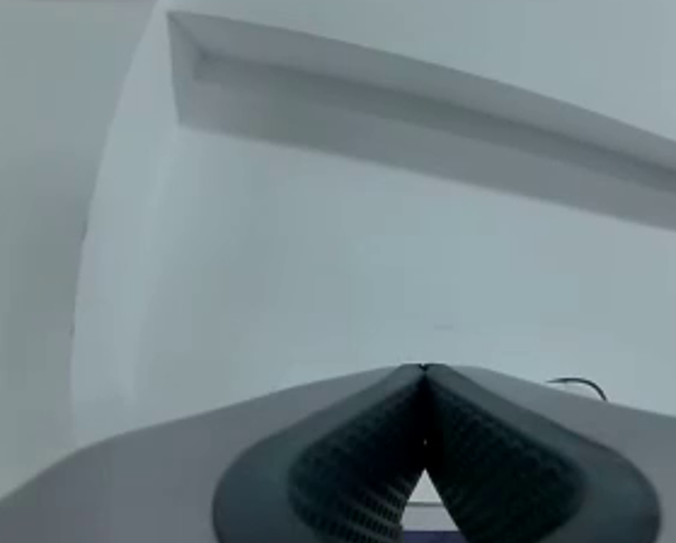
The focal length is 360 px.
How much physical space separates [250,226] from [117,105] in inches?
11.78

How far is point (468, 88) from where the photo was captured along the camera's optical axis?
54.0cm

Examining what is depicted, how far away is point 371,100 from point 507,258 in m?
0.412

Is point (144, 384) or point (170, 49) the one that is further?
point (144, 384)

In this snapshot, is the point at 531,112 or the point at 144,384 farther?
the point at 144,384

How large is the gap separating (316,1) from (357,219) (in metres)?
0.382

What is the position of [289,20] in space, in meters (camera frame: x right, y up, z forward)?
(-0.091, 0.376, 0.482)

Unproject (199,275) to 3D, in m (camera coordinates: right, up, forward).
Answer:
(-0.254, -0.011, 0.686)

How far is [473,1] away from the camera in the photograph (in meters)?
0.466

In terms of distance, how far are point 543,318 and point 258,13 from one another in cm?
76.8

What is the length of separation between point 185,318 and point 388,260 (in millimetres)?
392

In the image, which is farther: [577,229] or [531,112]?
[577,229]

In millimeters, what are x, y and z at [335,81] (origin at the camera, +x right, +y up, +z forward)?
(-16, 361, 643)

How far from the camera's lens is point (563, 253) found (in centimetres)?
66.1

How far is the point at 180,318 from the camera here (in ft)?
2.274

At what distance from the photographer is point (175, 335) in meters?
0.695

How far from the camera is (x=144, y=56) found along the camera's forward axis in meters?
0.487

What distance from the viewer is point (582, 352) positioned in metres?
0.678

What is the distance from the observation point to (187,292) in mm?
689

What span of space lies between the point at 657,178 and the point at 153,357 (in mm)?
1161

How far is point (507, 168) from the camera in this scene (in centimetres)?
65.0
